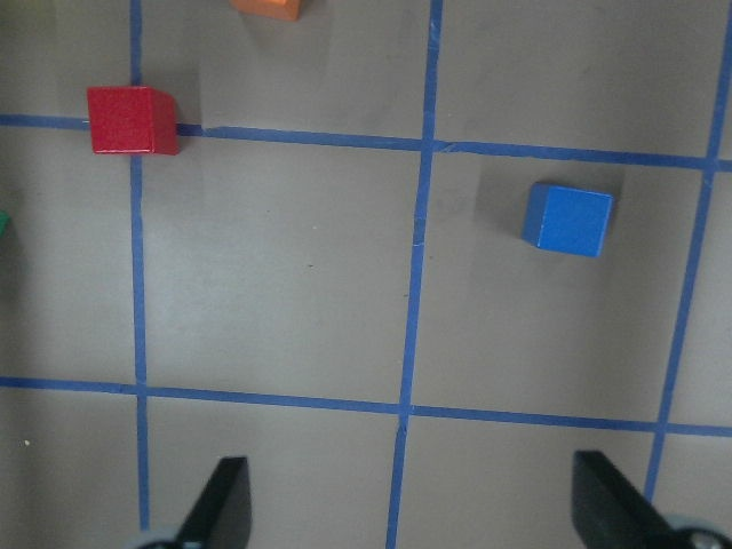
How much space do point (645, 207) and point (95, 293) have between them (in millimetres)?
487

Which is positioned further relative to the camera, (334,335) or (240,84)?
(334,335)

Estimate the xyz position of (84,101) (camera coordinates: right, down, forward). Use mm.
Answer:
(-239, -146, 445)

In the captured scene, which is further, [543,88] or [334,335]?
[334,335]

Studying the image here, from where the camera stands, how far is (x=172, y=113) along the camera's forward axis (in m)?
0.439

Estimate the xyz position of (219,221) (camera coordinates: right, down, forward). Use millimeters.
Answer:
(-130, -46, 463)

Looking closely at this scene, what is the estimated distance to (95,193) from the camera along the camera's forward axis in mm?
460

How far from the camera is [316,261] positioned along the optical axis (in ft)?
1.534

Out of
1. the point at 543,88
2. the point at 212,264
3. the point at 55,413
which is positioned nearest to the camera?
the point at 543,88

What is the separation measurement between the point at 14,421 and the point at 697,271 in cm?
64.2

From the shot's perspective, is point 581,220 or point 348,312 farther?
point 348,312

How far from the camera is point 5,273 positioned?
47.6 cm

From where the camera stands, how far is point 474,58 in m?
0.431

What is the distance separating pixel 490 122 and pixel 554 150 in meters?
0.059

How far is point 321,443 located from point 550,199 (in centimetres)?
29.9

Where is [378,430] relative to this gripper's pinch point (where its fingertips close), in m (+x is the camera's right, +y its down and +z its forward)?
(-0.003, 0.089, 0.338)

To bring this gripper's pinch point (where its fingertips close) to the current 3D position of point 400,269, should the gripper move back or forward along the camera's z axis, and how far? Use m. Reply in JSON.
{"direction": "forward", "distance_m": 0.307}

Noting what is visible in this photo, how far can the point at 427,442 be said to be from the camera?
1.639ft

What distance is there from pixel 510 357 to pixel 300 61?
0.314 m

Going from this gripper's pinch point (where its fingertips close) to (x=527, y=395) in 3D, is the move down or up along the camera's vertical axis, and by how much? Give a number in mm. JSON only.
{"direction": "down", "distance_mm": 53}

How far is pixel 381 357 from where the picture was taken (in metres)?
0.484

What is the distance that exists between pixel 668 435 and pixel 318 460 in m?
0.328

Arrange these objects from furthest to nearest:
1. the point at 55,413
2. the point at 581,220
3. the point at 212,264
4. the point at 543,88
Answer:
the point at 55,413 > the point at 212,264 > the point at 543,88 > the point at 581,220

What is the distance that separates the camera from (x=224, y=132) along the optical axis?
0.448 m

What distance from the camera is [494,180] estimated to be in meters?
0.450

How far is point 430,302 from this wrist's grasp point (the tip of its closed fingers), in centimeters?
31.7

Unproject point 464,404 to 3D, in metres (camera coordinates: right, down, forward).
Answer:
(0.089, 0.120, 0.491)
